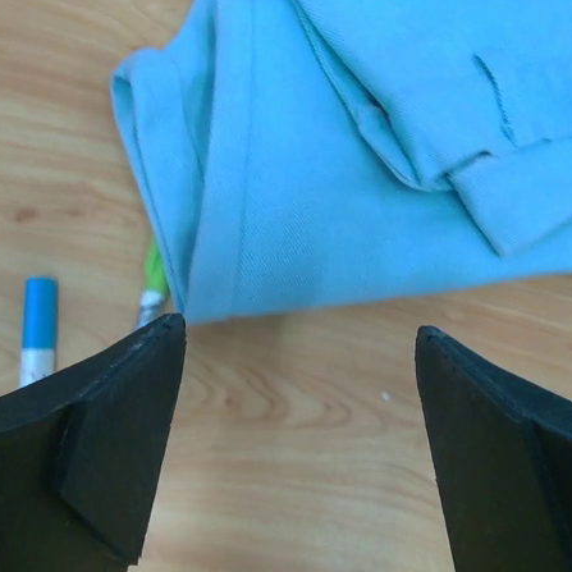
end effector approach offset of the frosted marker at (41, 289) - 45 mm
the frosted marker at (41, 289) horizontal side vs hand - left
